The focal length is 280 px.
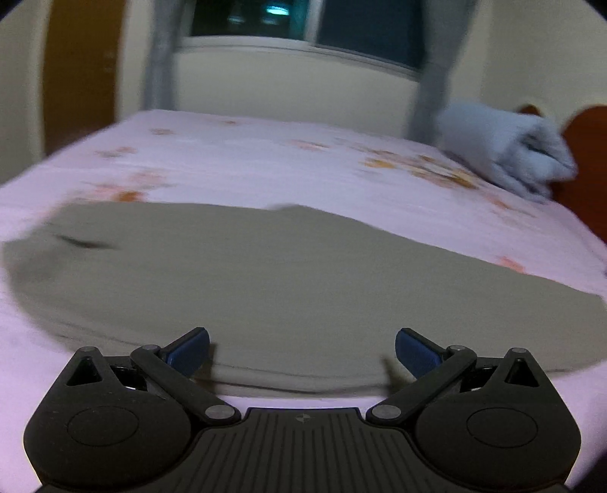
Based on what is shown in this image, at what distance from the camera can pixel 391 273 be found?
0.28 meters

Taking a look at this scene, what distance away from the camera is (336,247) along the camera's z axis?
305 mm

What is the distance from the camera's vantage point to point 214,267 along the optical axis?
0.25m

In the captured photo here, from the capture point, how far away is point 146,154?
557 millimetres

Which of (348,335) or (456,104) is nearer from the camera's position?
(348,335)

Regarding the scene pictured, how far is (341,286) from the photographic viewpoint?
0.26m

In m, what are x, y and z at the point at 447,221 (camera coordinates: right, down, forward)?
(0.249, -0.073, 0.450)

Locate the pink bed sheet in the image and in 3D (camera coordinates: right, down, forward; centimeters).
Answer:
(266,159), at (-8.2, -21.8, 57.1)

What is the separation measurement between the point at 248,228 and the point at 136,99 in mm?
1744

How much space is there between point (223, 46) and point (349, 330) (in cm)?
179.7

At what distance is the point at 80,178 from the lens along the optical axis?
1.378 ft

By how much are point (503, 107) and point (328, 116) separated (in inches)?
45.75

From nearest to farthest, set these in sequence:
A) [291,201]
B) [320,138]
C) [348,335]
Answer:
[348,335] → [291,201] → [320,138]

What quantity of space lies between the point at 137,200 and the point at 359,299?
0.36 meters

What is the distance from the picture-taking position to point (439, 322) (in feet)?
0.78

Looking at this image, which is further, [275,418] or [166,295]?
[166,295]

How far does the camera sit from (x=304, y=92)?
1.48 meters

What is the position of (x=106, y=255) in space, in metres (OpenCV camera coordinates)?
(-0.197, -0.007, 0.232)
